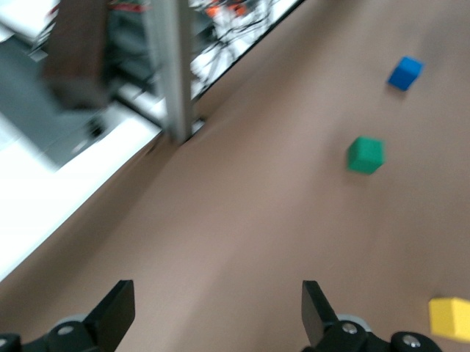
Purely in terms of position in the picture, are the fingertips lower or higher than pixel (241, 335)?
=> higher
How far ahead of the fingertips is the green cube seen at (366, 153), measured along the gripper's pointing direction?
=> approximately 0.366 m
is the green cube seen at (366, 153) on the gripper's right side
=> yep
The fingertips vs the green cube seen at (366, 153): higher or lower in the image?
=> lower
